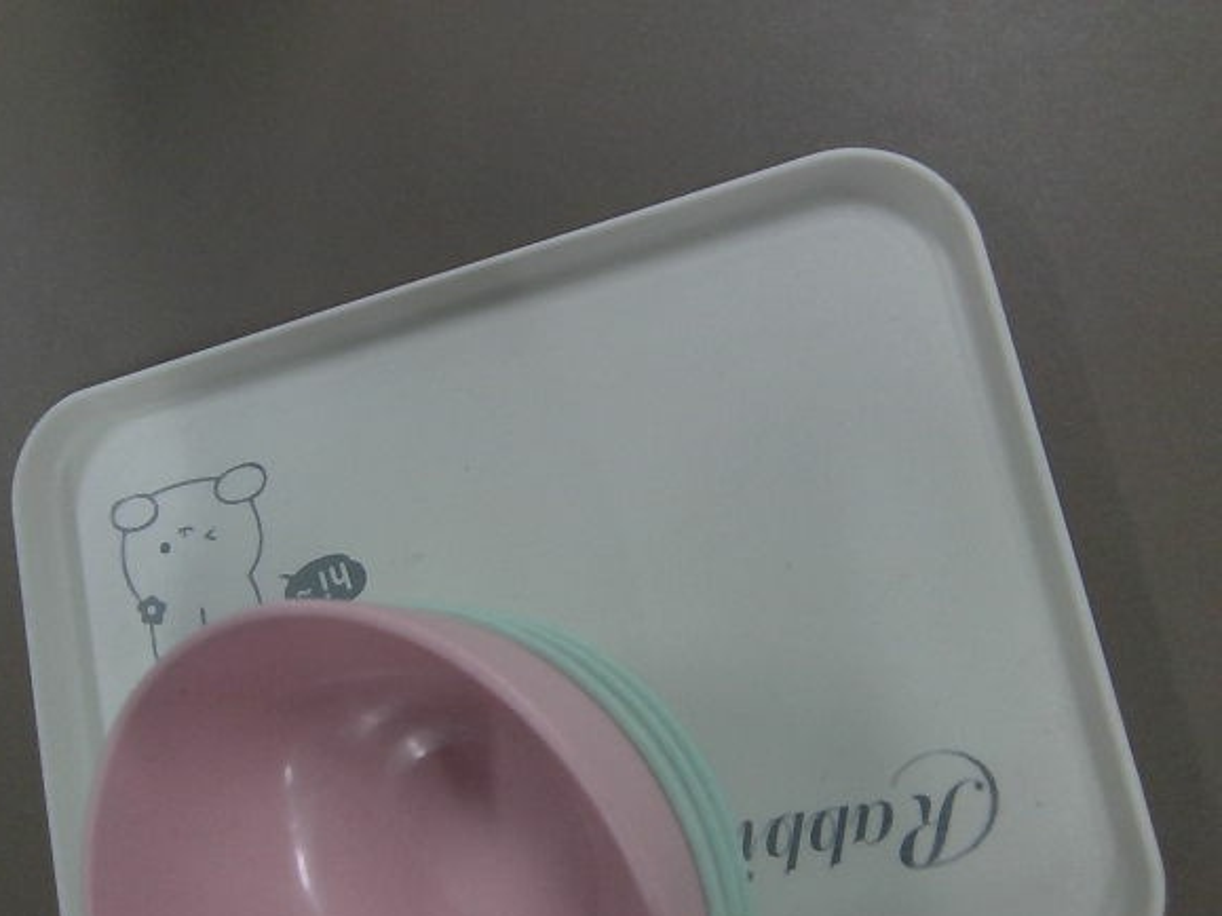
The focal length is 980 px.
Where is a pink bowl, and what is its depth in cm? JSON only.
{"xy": [366, 811], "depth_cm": 25.6}
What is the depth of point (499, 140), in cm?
30.0
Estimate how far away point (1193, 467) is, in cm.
23.8
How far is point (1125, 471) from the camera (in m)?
0.24
